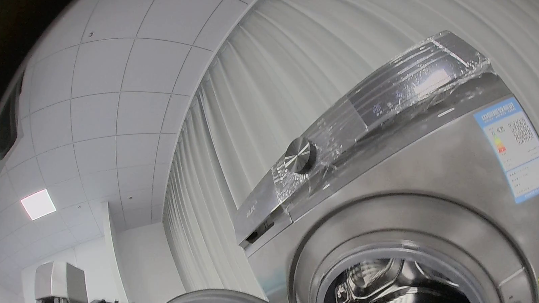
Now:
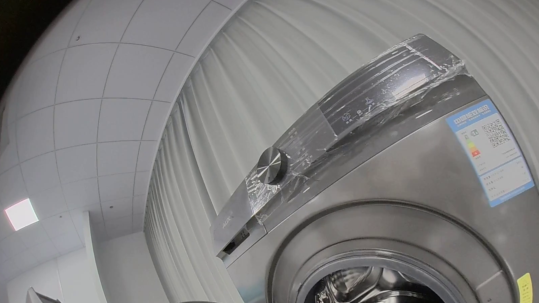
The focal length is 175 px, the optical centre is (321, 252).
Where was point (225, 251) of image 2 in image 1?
[248, 240]
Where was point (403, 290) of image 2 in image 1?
[421, 287]
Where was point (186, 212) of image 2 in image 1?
[205, 204]
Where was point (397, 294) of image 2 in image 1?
[415, 291]
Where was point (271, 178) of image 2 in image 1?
[299, 168]
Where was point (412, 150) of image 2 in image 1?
[441, 145]
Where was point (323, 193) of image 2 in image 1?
[352, 184]
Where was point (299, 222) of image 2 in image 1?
[326, 212]
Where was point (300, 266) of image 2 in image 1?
[324, 257]
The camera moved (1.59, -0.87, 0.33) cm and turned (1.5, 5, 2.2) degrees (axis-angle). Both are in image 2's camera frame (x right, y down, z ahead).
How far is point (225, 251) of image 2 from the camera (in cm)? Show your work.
In image 1: (248, 240)
Lens distortion: too large to triangulate
Depth ≈ 39.2 cm
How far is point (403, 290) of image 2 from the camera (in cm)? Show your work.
In image 1: (421, 287)
Lens distortion: too large to triangulate
Depth ≈ 51.1 cm
